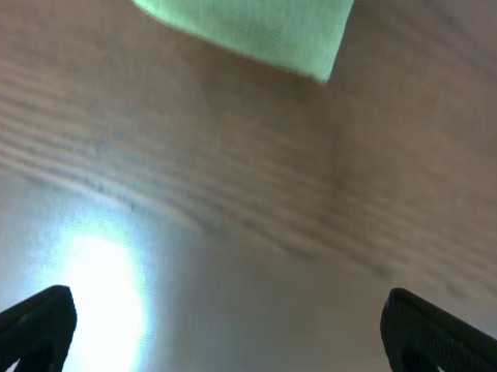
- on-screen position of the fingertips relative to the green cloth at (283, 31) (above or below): below
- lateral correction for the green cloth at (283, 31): right
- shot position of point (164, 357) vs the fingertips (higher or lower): lower
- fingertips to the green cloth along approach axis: 0.203 meters
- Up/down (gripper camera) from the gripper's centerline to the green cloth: up
